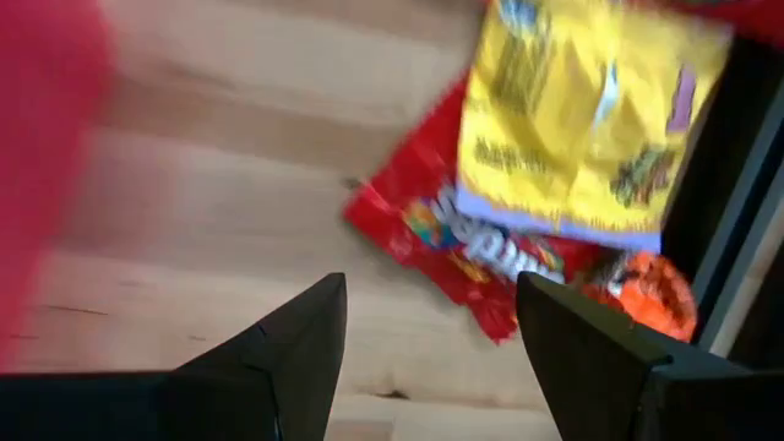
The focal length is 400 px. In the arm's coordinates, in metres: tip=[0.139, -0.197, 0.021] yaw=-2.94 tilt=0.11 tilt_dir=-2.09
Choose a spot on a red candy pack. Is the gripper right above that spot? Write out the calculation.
Red candy pack: at (472, 255)
Where the gripper would land: (424, 252)
Error right in the picture ≈ 0.015 m
Error up in the picture ≈ 0.001 m
Picture right, in the arm's axes = (cos(yaw), sin(yaw)) = (cos(-2.94), sin(-2.94)) = (-0.980, -0.200)
Picture up, in the arm's axes = (-sin(yaw), cos(yaw)) = (0.200, -0.980)
Move = error right · picture right + error up · picture up = 0.015 · (-0.980, -0.200) + 0.001 · (0.200, -0.980) = (-0.014, -0.004) m
Target = tip + move = (0.139, -0.197) + (-0.014, -0.004) = (0.125, -0.201) m
Length of the move = √((-0.014)² + (-0.004)²) = 0.015 m
Lined up (within 0.02 m)? 0.015 < 0.02, so yes
